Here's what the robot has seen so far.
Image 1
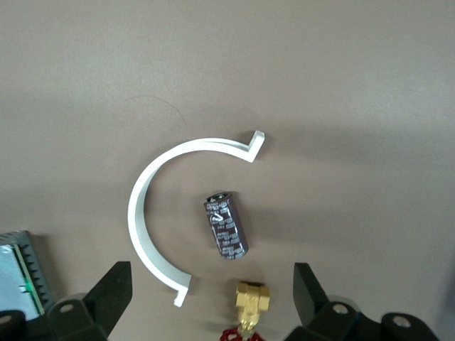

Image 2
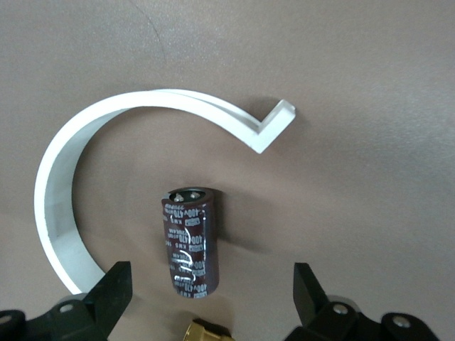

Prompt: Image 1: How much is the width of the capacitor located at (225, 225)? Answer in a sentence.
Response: My estimate is 28mm.

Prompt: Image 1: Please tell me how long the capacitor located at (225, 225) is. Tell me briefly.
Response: Looks like 66mm.

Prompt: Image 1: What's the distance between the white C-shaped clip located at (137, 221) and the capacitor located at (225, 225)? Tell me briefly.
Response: Somewhere around 90mm.

